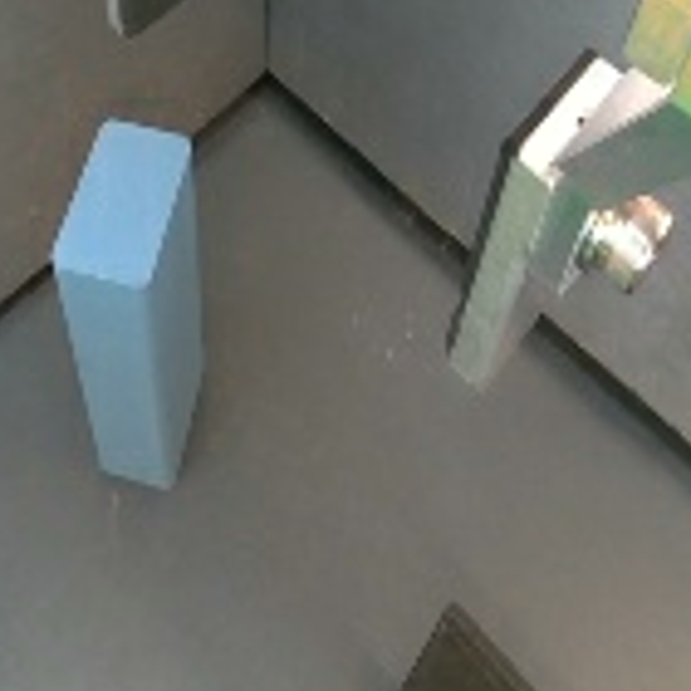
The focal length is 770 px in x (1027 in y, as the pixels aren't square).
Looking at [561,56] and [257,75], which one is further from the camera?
[257,75]

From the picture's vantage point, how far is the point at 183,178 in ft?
0.805

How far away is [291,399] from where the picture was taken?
12.93 inches

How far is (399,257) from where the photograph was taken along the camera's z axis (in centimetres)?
36.8

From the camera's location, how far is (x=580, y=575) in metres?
0.308

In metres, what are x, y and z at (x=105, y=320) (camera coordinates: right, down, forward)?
(-0.076, -0.006, 0.235)

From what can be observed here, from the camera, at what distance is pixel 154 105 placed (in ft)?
1.198

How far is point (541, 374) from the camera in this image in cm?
34.7

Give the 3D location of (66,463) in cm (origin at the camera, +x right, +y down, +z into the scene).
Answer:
(-11.4, 3.6, 30.4)

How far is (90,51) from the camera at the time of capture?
0.343 meters

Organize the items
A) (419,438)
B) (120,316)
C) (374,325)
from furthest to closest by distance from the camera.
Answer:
(374,325), (419,438), (120,316)

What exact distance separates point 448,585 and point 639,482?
0.089 metres

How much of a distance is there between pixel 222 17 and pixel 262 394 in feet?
0.511

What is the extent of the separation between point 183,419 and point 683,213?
21.1cm

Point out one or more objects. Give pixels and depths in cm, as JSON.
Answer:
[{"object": "block", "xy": [134, 296], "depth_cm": 22.5}]

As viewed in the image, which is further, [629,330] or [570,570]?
[629,330]

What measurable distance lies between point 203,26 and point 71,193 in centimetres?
9.5

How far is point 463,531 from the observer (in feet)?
1.020
